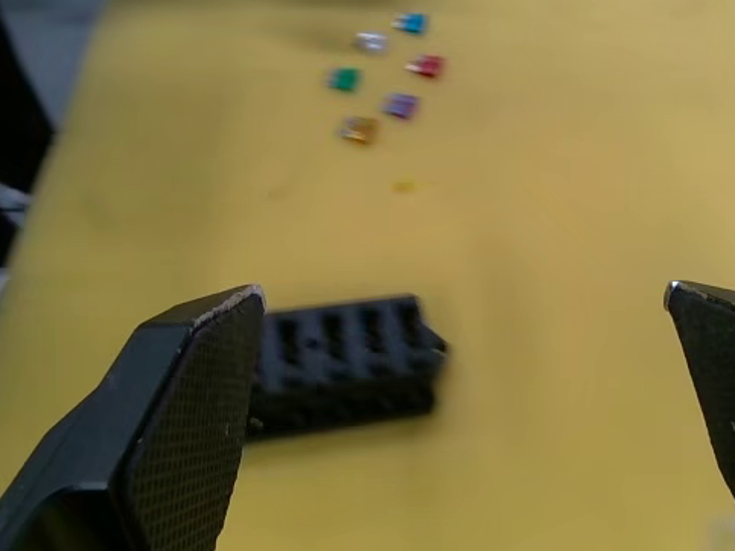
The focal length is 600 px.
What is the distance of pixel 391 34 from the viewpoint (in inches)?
15.08

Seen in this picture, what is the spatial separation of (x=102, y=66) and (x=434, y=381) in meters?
0.273

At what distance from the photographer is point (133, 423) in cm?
6.3

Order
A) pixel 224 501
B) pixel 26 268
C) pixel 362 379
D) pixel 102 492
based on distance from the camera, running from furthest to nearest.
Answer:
pixel 26 268, pixel 362 379, pixel 224 501, pixel 102 492

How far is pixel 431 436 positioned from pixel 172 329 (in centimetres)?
17.9

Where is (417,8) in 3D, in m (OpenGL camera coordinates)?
(0.034, 0.184, -0.400)

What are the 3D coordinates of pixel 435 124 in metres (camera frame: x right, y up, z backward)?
(0.040, 0.088, -0.341)

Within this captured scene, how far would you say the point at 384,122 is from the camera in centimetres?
33.9

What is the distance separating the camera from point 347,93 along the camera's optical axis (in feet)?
1.149

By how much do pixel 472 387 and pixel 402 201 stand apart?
0.106m

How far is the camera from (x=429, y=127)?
33.9cm

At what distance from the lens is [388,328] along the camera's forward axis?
23.4 cm

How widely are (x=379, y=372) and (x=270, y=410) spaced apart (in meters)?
0.042

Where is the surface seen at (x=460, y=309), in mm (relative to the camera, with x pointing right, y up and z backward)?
(42, -15, -270)

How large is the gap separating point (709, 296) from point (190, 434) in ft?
0.250

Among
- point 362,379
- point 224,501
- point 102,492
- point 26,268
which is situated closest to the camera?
point 102,492

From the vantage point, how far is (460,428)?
240 mm

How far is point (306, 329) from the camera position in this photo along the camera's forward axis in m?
0.230

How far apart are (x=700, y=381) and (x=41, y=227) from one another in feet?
0.953

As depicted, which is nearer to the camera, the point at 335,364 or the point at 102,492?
the point at 102,492

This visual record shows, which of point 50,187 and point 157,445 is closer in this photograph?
point 157,445

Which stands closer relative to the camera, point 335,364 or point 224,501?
point 224,501

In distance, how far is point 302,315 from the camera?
0.767 feet
